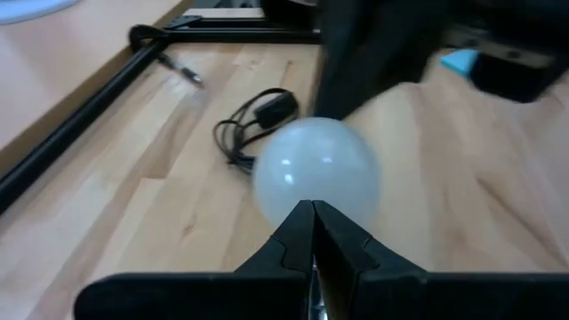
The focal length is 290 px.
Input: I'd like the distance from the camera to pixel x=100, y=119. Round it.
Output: Around 39 centimeters
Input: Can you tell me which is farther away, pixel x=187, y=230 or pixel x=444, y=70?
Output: Pixel x=444, y=70
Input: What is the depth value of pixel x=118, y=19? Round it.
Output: Around 64 centimeters
